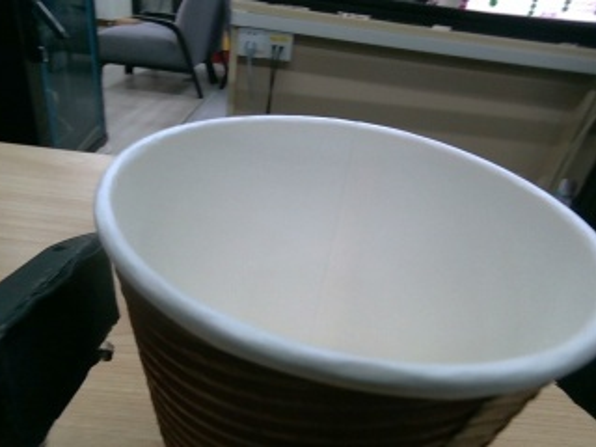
**Question:** At what distance from the camera does the surface at x=332, y=73 appear? Reply in plain English.
**Answer:** The camera is separated from the surface at x=332, y=73 by 132.8 centimetres.

**Question:** distance from the surface at x=30, y=189 to the surface at x=2, y=216? Reply in plain English.
**Answer:** The surface at x=30, y=189 and the surface at x=2, y=216 sit about 4.0 centimetres from each other.

**Question:** Can you tell how far the surface at x=511, y=107 is from the camera? Reply in plain English.
**Answer:** The surface at x=511, y=107 is at a depth of 138.8 centimetres.

**Question:** Distance of the surface at x=53, y=172 from the lens? Reply in plain English.
**Answer:** Relative to the camera, the surface at x=53, y=172 sits at a depth of 29.8 centimetres.

**Question:** I need to know if the surface at x=548, y=427 is closer than 41 centimetres to the camera.
**Answer:** yes

**Question:** What's the camera's distance to the surface at x=30, y=189? Reply in plain English.
**Answer:** The surface at x=30, y=189 lies at roughly 27.3 centimetres from the camera.

**Question:** In this picture, how far from the camera is the surface at x=2, y=216? Reply in plain English.
**Answer:** The picture puts the surface at x=2, y=216 at a depth of 23.9 centimetres.

**Question:** Estimate the distance between the camera and the surface at x=567, y=181. Reply in plain English.
**Answer:** Looking through the camera, the surface at x=567, y=181 is about 146.7 centimetres away.

